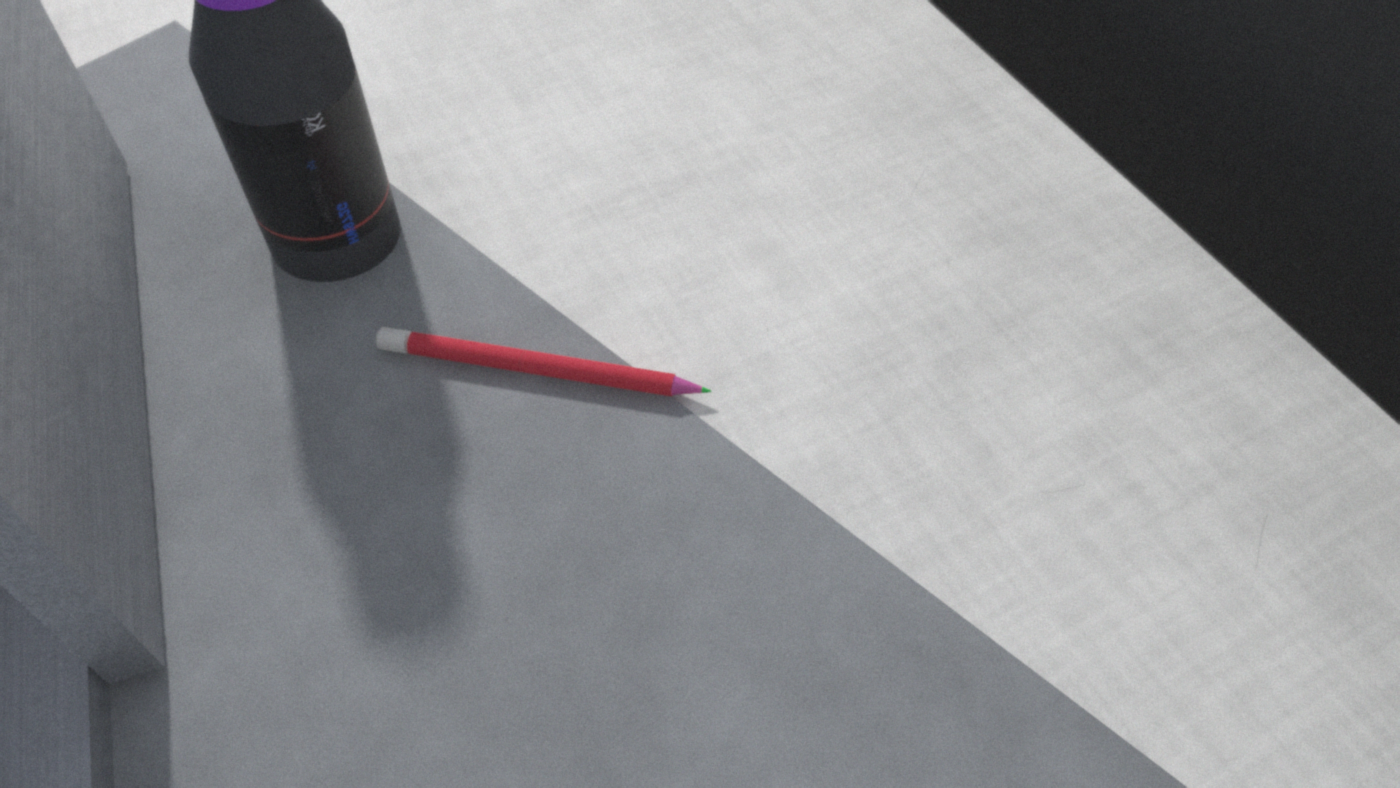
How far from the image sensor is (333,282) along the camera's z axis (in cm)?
37.9

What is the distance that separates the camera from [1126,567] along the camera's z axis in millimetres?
317

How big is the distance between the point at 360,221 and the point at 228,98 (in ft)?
0.20

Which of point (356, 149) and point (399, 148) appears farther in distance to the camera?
point (399, 148)

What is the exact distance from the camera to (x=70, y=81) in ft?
1.19

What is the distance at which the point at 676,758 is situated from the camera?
282mm

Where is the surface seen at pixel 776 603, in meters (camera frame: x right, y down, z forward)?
(0.022, 0.059, 0.309)

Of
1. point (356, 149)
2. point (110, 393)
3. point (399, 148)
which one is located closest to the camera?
point (110, 393)

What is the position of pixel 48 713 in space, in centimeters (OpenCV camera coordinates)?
(-16.2, 8.0, 27.3)

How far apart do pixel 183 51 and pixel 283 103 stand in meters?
0.17

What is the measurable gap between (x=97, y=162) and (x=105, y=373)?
0.10 m

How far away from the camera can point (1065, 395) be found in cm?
35.4

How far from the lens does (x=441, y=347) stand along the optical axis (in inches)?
13.92

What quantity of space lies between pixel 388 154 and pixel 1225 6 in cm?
33.1

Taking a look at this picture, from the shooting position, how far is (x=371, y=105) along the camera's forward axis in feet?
1.43

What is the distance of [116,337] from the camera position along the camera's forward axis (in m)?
0.33

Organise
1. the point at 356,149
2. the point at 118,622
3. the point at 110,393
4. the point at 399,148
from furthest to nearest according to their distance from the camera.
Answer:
the point at 399,148
the point at 356,149
the point at 110,393
the point at 118,622

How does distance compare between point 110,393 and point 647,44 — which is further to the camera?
point 647,44

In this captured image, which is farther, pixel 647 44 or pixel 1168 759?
pixel 647 44

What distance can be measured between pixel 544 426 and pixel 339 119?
0.11m

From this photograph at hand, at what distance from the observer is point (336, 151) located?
0.34 metres

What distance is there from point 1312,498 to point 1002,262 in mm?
125

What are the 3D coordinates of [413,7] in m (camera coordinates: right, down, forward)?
(-0.124, -0.168, 0.476)
